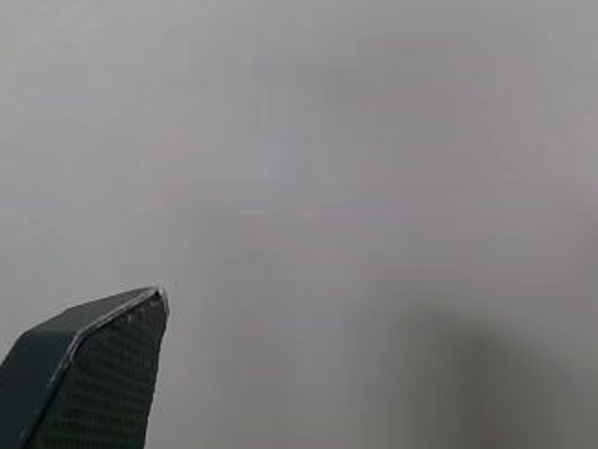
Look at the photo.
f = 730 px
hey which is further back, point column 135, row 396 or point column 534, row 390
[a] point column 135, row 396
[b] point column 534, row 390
b
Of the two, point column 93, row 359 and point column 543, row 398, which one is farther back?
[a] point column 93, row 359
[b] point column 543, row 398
b
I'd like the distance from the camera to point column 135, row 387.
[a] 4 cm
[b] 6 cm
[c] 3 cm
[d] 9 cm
d
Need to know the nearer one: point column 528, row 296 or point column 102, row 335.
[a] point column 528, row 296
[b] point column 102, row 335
b
